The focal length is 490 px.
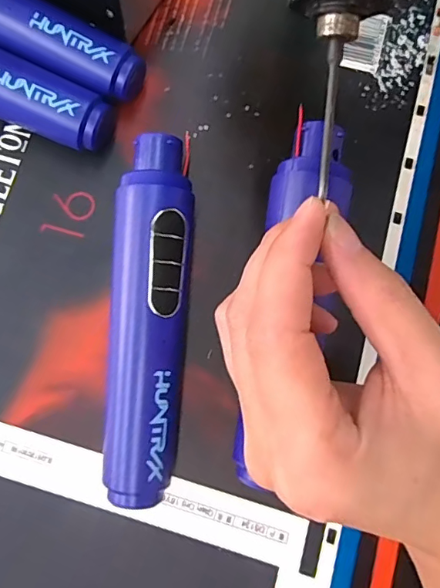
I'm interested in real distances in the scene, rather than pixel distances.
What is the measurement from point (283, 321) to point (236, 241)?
12.8cm

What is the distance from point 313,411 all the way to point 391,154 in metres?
0.187

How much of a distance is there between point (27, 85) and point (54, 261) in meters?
0.093

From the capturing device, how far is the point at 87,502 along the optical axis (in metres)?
0.251

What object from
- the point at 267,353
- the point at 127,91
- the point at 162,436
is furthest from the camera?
the point at 127,91

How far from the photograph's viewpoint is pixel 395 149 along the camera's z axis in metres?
0.275

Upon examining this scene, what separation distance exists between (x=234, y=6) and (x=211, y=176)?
108 mm

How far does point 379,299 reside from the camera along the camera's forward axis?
0.534 feet

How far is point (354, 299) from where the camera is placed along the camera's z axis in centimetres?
16.7

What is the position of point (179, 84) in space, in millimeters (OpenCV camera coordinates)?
(-24, -124, 275)

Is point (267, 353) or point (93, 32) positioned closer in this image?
point (267, 353)

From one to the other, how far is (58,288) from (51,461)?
0.287 feet

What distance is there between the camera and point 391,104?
0.276 metres

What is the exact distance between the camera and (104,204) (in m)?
0.268

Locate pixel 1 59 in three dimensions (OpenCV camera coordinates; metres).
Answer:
(-0.117, -0.126, 0.243)

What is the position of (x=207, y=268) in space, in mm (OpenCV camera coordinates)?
(-7, -15, 270)

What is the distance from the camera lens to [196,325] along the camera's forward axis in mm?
268

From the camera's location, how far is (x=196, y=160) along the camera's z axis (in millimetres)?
272

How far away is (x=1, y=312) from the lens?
0.260m

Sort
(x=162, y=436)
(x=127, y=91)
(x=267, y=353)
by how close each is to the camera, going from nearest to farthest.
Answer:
(x=267, y=353) → (x=162, y=436) → (x=127, y=91)

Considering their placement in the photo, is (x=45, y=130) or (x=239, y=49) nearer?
(x=45, y=130)

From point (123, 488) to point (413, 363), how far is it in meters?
0.136
